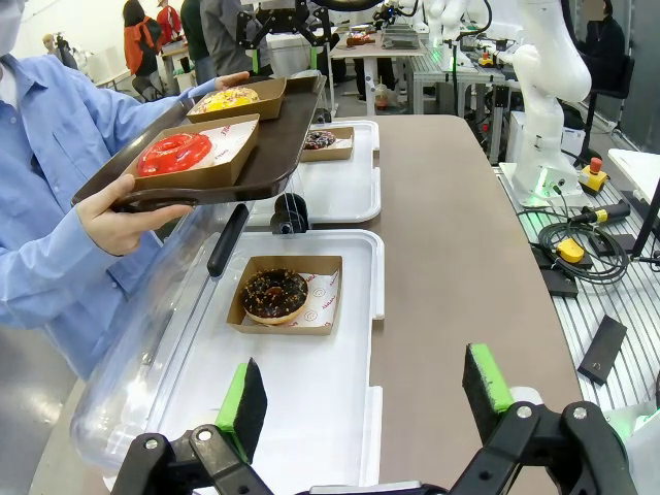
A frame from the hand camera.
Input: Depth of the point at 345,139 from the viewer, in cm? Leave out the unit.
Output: 90.2
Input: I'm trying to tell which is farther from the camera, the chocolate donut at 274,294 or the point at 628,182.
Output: point at 628,182
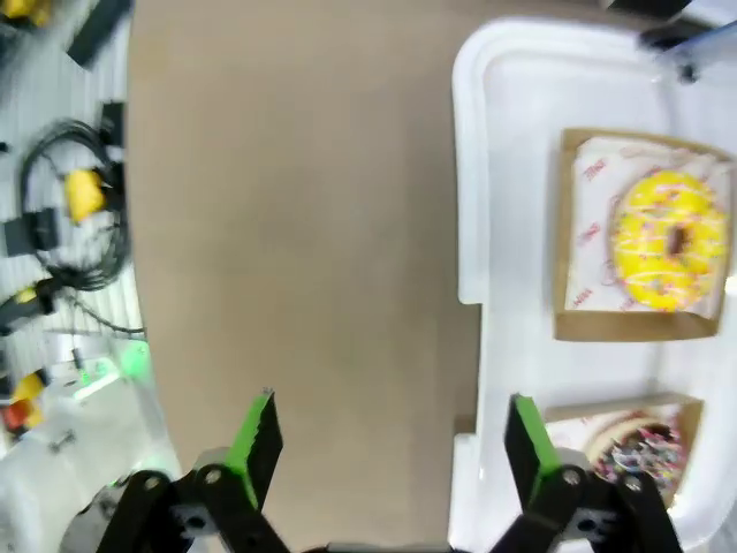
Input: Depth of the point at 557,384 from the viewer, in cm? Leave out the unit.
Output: 28.1
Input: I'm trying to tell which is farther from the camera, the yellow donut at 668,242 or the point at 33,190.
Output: point at 33,190
